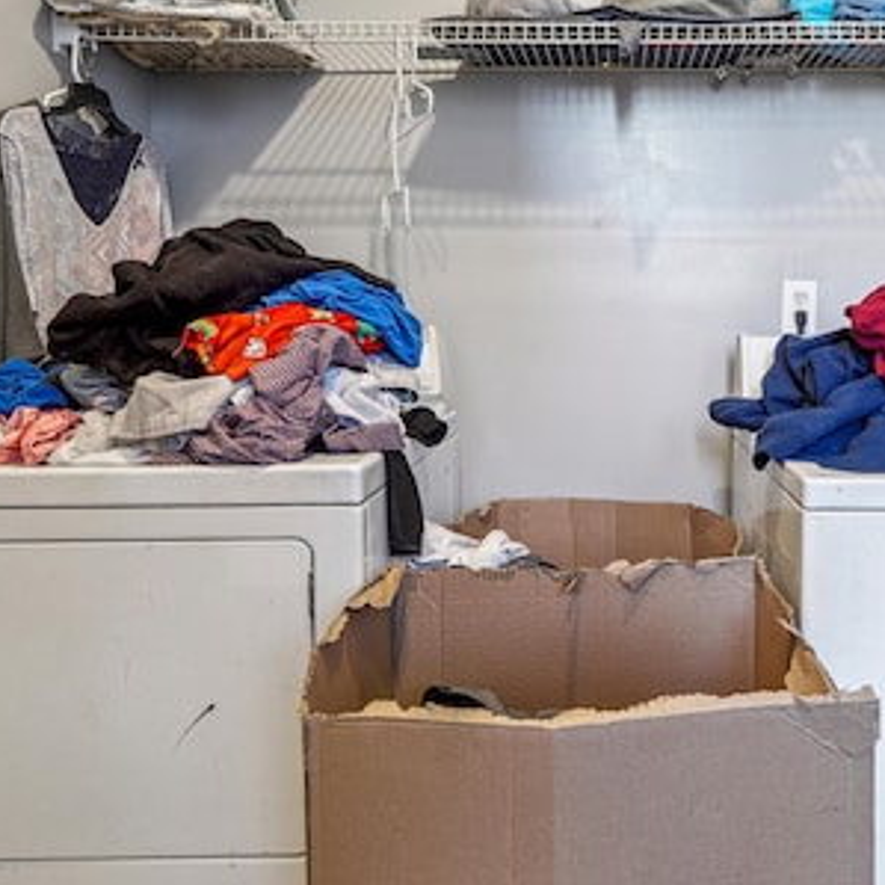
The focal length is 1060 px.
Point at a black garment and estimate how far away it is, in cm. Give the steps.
Pixel: (182, 294)
Edge pixels: (48, 350), (362, 267)
Apparent size = √((362 - 48)² + (350 - 267)²) = 325 px
Actual size ≈ 44.2 cm
Distance from the camera = focal length × actual size / apparent size = 1060 × 44.2 / 325 = 144.2 cm
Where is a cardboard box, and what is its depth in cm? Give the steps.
Pixel: (605, 531)
Edge pixels: (457, 522), (738, 537)
Apparent size = √((738 - 457)² + (537 - 522)²) = 281 px
Actual size ≈ 50.0 cm
Distance from the camera = focal length × actual size / apparent size = 1060 × 50.0 / 281 = 188.6 cm
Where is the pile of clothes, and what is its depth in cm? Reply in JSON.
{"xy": [187, 368], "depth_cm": 141.0}
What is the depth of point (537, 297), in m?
2.130
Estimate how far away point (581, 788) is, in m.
1.017
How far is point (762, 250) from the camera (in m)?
2.129
